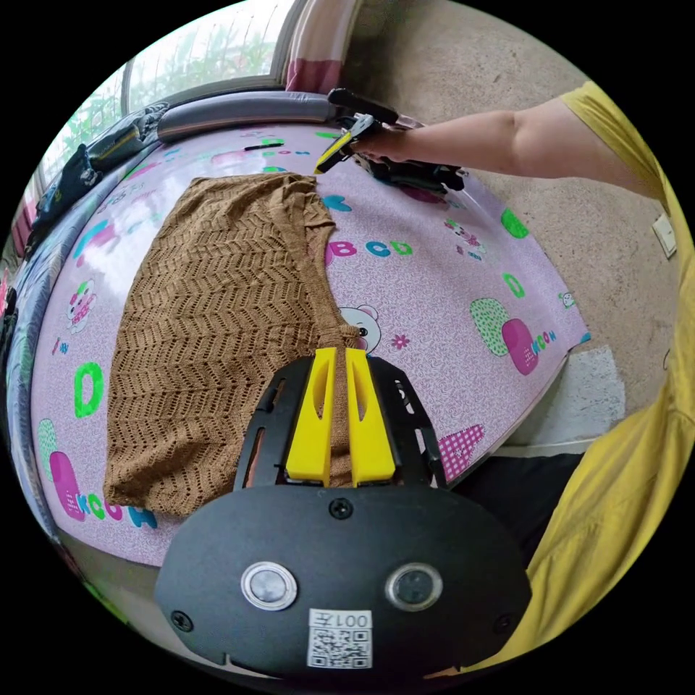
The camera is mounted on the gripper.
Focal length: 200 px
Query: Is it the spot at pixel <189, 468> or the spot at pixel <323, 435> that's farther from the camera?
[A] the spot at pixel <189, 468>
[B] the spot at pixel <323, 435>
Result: [A] the spot at pixel <189, 468>
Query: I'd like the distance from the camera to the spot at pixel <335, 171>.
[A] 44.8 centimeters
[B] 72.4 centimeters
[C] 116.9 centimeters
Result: [A] 44.8 centimeters
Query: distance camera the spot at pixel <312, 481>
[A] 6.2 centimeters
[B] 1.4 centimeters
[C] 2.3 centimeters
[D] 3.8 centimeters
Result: [A] 6.2 centimeters
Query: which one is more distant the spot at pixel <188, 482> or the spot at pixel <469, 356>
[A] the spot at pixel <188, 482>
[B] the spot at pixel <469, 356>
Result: [B] the spot at pixel <469, 356>
